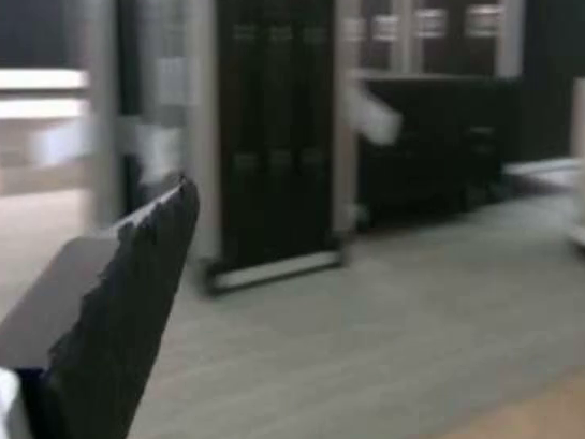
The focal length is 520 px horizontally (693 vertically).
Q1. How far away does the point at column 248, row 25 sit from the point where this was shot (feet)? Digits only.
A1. 5.0

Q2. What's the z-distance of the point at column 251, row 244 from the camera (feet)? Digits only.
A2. 5.3

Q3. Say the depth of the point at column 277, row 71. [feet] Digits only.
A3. 5.2

